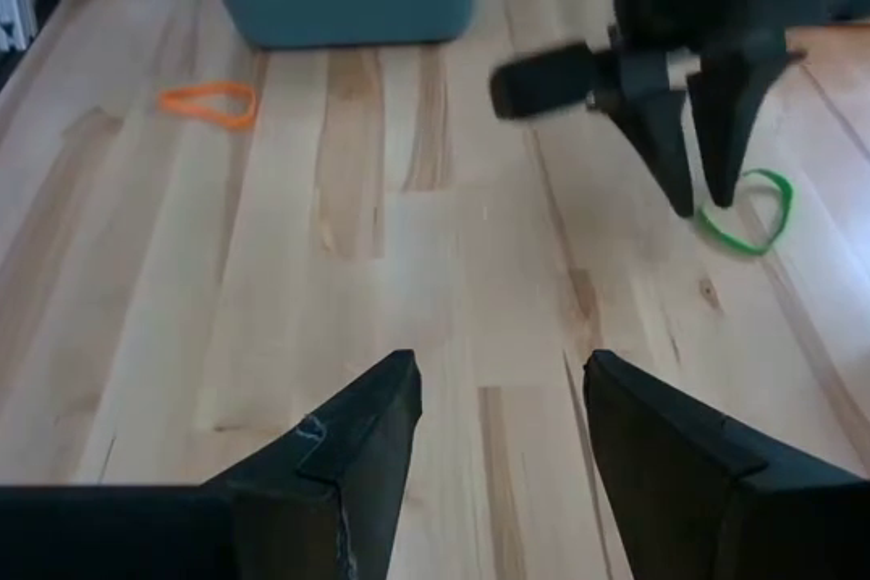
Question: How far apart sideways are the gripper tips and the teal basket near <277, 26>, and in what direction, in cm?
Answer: left by 14.4 cm

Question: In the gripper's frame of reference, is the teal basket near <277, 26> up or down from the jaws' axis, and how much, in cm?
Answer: up by 9.9 cm

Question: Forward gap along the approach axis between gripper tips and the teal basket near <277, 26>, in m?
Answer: 0.323 m

